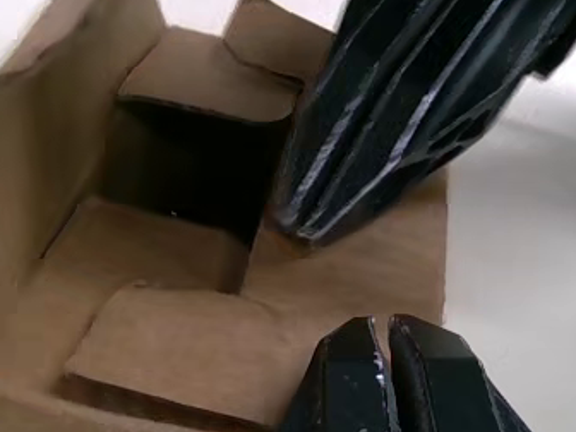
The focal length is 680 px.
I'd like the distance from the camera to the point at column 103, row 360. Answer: 8.9 cm
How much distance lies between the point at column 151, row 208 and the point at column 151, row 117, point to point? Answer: 2.0 cm
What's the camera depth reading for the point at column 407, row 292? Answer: 10.6 cm
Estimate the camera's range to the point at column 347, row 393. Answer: 7.0 cm
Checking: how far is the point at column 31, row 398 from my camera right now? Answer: 8.7 cm
